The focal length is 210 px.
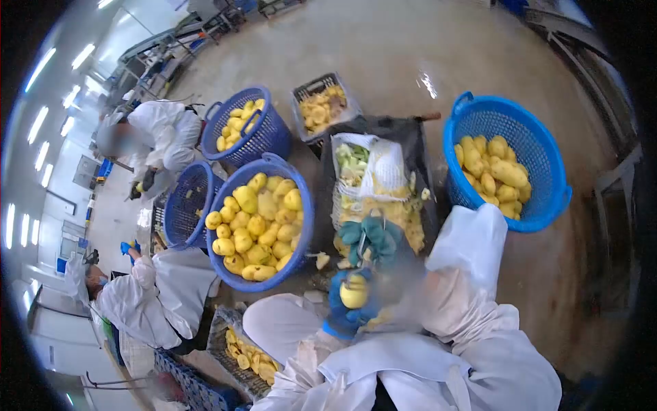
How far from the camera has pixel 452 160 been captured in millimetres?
489

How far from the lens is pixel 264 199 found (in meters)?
0.757

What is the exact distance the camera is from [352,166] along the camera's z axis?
725 millimetres

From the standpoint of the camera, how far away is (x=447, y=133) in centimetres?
51.0

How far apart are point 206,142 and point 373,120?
84.4cm

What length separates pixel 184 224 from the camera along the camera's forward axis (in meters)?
1.016

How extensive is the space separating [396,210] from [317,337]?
0.477m

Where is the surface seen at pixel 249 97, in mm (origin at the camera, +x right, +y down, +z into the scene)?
(-438, -625, 988)

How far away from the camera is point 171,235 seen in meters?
0.975

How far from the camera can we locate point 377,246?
28.7 cm

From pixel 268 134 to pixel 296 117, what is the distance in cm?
16.4

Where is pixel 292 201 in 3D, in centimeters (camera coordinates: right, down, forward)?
(-11.7, -2.8, 67.2)

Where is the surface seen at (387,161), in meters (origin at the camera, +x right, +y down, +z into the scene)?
(0.189, -0.157, 0.649)

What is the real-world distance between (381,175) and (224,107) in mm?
943

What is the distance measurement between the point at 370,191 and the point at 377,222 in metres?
0.386

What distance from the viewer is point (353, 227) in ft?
1.030

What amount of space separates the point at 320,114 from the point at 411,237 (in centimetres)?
64.8

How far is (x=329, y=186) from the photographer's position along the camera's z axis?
734mm
